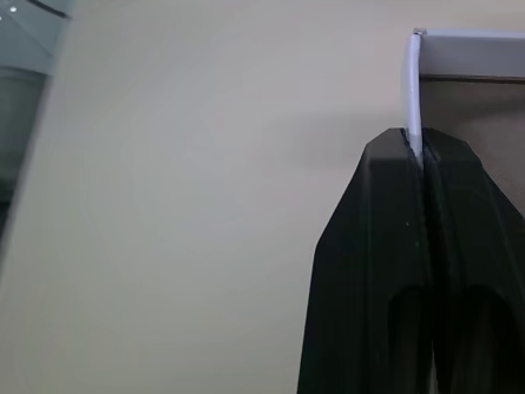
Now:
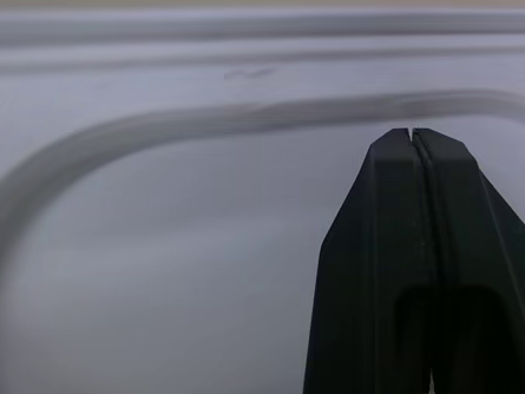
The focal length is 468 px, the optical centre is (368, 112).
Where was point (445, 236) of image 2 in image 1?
on the gripper
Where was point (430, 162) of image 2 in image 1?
on the gripper
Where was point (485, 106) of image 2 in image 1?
out of view
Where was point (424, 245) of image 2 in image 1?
on the gripper
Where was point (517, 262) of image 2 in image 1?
on the gripper
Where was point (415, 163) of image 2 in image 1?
on the gripper
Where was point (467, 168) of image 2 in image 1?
on the gripper
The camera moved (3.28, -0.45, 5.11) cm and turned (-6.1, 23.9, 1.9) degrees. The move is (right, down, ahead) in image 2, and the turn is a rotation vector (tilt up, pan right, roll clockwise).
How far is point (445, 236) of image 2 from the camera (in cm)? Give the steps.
Same point in image 1: it moves with the camera, so can't triangulate
Depth by eye ≈ 6.3 cm
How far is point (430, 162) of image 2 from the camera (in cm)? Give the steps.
Same point in image 1: it moves with the camera, so can't triangulate
Depth by eye ≈ 7.6 cm
